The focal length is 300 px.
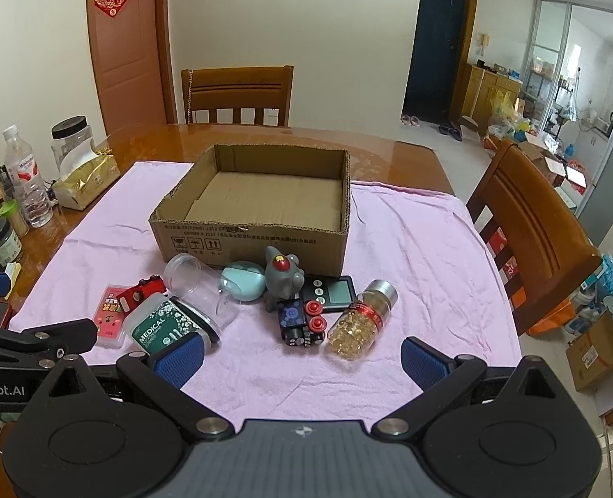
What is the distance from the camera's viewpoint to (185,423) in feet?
0.176

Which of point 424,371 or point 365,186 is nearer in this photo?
point 424,371

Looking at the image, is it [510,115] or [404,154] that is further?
[510,115]

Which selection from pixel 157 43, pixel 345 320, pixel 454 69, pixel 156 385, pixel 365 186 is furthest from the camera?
pixel 454 69

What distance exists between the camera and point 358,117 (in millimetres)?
2131

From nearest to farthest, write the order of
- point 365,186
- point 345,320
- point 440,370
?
point 440,370
point 345,320
point 365,186

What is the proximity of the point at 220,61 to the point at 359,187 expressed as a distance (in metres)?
1.990

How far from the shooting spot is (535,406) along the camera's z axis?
50 millimetres

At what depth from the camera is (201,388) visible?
279 millimetres

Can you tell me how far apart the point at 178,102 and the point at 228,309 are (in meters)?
2.400

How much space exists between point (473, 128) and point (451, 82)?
0.764 meters

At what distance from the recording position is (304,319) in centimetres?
31.9

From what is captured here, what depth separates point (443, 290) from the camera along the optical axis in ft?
1.268

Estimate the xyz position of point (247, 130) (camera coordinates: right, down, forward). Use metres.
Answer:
(-0.153, -0.314, 0.755)

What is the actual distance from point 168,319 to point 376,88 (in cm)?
217.0

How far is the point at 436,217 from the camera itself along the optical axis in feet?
1.676

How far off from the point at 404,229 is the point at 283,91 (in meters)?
0.705

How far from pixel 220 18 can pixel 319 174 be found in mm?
1966

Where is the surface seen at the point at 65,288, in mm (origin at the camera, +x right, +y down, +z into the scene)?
(-361, 53, 351)

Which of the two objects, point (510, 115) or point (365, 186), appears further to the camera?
point (510, 115)

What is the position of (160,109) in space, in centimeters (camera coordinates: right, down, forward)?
(-112.9, -110.9, 202.2)

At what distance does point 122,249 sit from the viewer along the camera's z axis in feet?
1.360

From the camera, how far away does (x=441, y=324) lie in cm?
34.7
